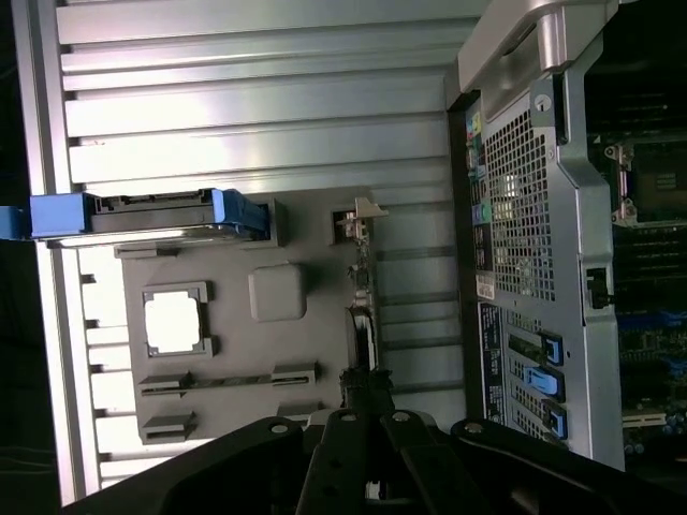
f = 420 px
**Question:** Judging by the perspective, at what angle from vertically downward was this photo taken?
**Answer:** 1°

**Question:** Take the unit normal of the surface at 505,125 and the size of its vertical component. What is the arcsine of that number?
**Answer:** 1°

